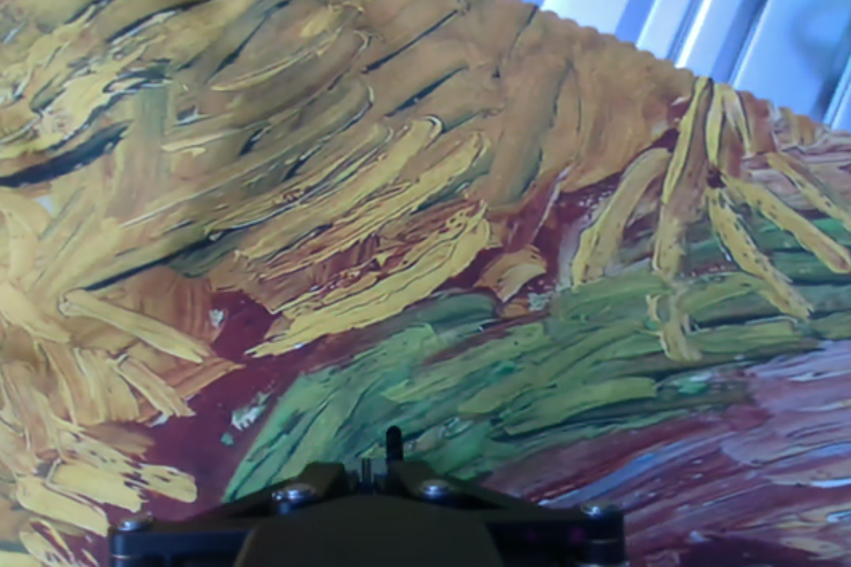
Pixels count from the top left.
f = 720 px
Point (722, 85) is 0 millimetres above the tabletop.
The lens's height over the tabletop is 283 millimetres.
